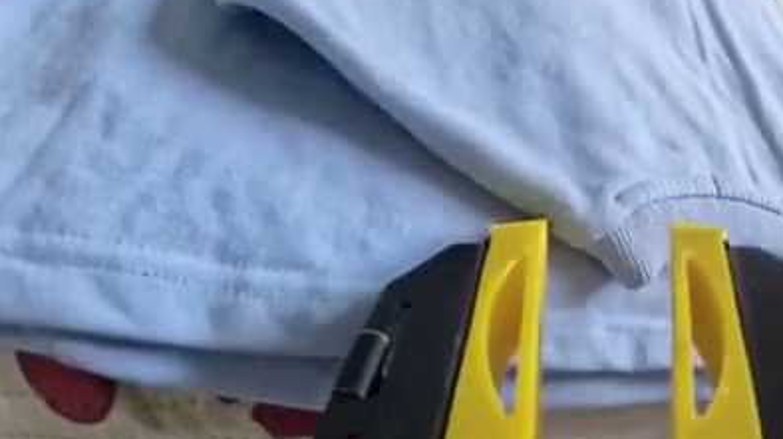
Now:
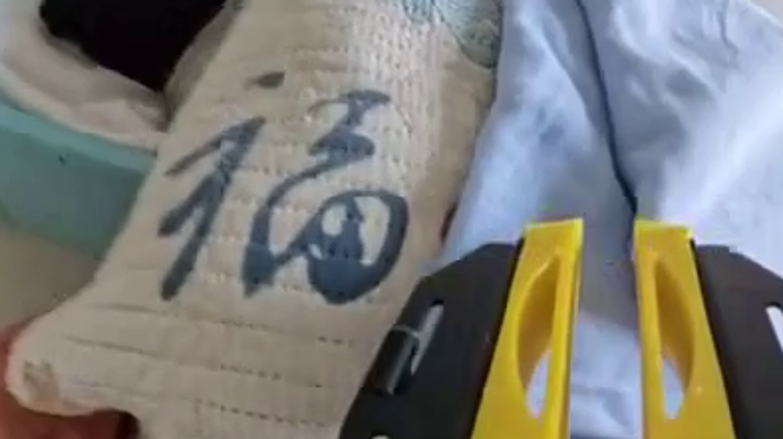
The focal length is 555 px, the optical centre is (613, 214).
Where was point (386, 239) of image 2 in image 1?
out of view
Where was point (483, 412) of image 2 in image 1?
moved
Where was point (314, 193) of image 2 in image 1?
out of view
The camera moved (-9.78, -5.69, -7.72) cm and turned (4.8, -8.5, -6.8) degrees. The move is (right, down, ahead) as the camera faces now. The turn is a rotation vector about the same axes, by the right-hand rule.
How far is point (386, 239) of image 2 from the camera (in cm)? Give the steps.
In image 1: out of view, so can't triangulate
Depth by eye ≈ 17.7 cm
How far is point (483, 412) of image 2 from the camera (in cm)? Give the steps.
In image 1: it moved, so can't triangulate
Depth by eye ≈ 7.8 cm
